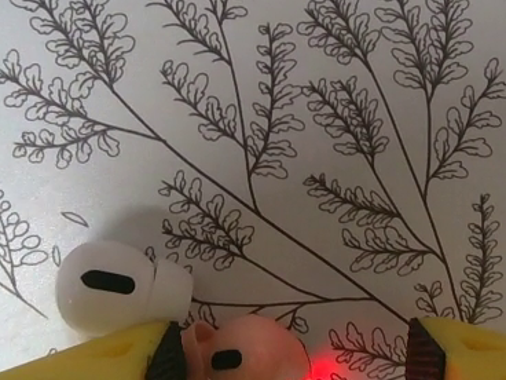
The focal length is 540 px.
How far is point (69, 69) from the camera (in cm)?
9.0
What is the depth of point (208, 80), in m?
0.091
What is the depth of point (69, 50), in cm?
9.0
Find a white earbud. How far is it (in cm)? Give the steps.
Position in the image: (107, 285)
Endpoints: (55, 288), (191, 288)
Size in the image = 191 − 55 = 136 px
Real size ≈ 2.2 cm
Depth = focal length × real size / size in the image = 540 × 2.2 / 136 = 8.7 cm
